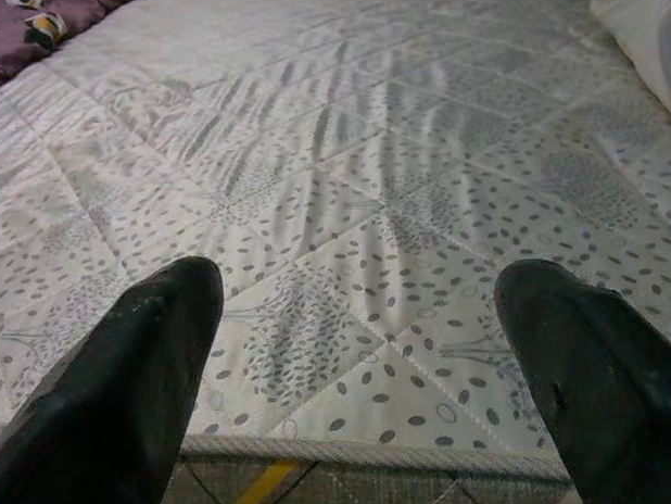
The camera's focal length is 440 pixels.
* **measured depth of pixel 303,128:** 49.1 centimeters
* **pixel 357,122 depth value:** 49.0 centimeters
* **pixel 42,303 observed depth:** 33.2 centimeters
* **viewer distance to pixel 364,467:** 22.2 centimeters
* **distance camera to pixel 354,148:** 44.8 centimeters
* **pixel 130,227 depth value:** 39.1 centimeters
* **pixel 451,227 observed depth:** 34.2 centimeters
